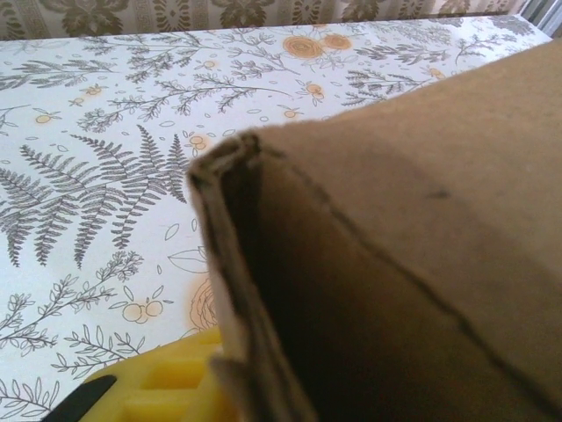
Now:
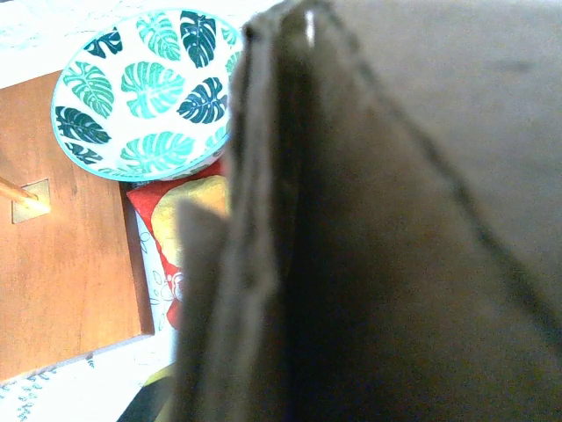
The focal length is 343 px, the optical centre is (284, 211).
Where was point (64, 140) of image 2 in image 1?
out of view
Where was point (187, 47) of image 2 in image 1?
out of view
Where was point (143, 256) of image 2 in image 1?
out of view
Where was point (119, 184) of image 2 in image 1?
out of view
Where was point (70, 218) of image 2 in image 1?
out of view
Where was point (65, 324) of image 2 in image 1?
out of view
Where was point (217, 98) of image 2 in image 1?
out of view
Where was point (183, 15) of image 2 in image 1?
out of view
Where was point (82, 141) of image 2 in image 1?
out of view
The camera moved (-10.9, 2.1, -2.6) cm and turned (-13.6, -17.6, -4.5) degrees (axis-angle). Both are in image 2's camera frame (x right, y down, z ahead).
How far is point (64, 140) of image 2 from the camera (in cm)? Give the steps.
Same point in image 1: out of view, so can't triangulate
Depth ≈ 19.1 cm
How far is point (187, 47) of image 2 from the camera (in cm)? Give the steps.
Same point in image 1: out of view, so can't triangulate
Depth ≈ 23.2 cm
